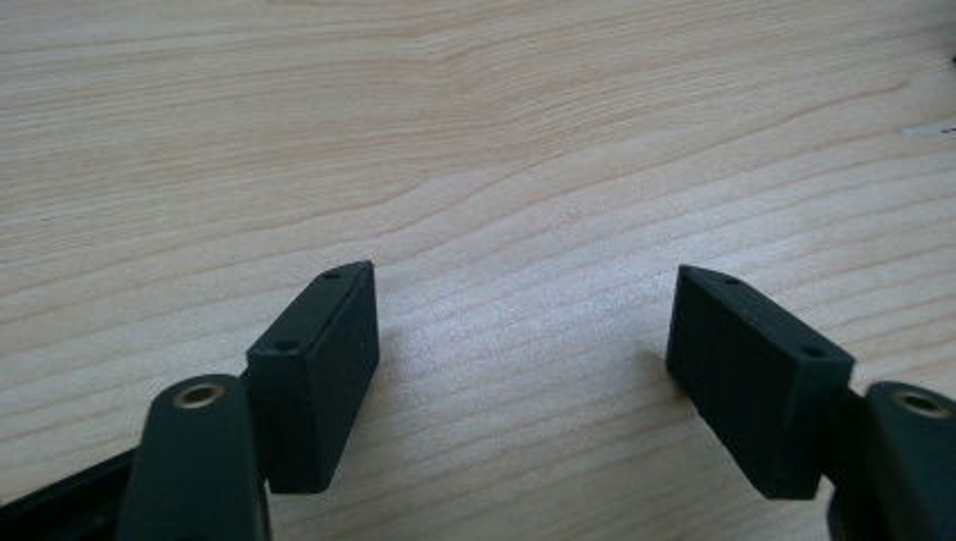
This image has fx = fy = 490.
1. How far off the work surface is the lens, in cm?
About 10.6 centimetres.
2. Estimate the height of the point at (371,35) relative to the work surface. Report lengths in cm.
About 0.0 centimetres.
